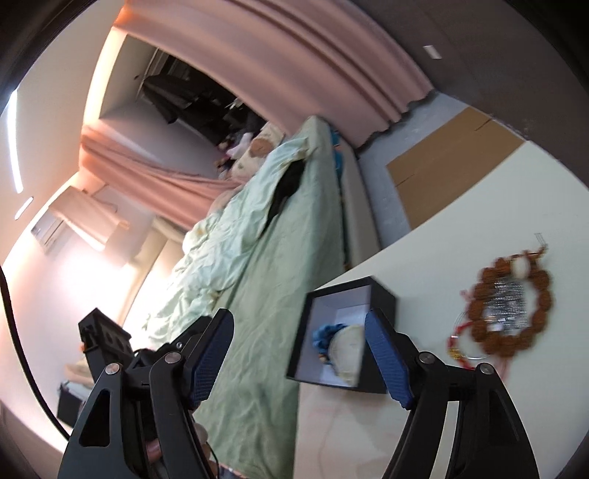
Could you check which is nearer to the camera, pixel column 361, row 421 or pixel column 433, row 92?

Pixel column 361, row 421.

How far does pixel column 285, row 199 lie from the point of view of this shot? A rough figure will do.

Around 30 inches.

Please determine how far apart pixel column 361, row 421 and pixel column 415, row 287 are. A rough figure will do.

Around 6 inches.

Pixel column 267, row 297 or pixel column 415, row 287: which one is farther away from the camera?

Pixel column 267, row 297.

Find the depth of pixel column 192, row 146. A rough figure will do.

Around 82 inches.

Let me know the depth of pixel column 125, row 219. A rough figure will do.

Around 75 inches.

